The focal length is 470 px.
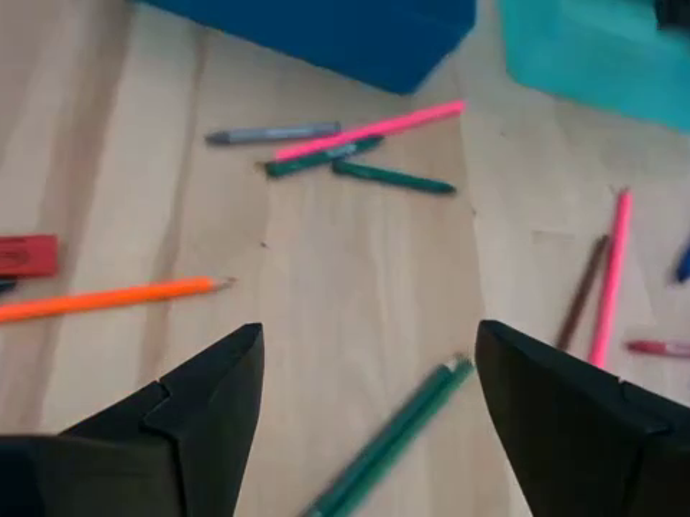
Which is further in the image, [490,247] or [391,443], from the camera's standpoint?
[490,247]

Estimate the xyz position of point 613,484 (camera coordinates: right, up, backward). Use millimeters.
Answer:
(36, -31, -64)

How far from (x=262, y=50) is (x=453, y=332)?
8.97 inches

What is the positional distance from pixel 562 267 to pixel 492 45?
0.206 meters

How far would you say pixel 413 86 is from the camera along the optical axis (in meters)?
0.337

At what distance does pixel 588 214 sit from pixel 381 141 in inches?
6.70

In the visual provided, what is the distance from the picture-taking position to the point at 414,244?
0.973 feet

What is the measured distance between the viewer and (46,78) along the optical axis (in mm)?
261

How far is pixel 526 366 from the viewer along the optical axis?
0.276ft

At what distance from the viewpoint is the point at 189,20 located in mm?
311

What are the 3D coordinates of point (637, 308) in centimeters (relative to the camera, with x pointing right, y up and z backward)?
(20.7, -3.5, -33.6)

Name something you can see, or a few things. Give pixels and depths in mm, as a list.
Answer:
- green pencil (394, 432): 241 mm

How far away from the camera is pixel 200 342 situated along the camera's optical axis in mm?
232

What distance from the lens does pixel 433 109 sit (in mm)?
345

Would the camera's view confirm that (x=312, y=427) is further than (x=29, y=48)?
No

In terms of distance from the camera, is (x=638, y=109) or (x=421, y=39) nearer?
(x=421, y=39)

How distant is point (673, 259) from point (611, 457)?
0.375m

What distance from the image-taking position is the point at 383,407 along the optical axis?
249 mm
